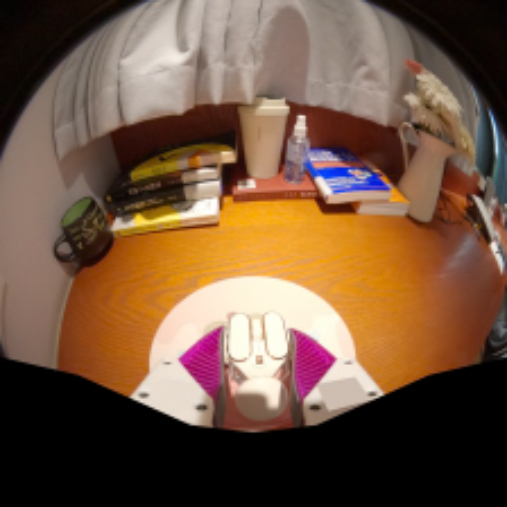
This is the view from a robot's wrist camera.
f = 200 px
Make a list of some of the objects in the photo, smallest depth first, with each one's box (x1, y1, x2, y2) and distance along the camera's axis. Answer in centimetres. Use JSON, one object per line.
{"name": "white round mat", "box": [149, 276, 355, 369], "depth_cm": 22.5}
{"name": "white tumbler", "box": [238, 97, 290, 179], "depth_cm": 27.6}
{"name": "clear spray bottle", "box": [283, 115, 310, 183], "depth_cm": 30.2}
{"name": "yellow book", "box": [111, 197, 220, 238], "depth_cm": 30.9}
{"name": "blue book", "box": [306, 147, 392, 204], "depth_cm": 33.5}
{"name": "red book", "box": [233, 167, 319, 201], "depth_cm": 35.5}

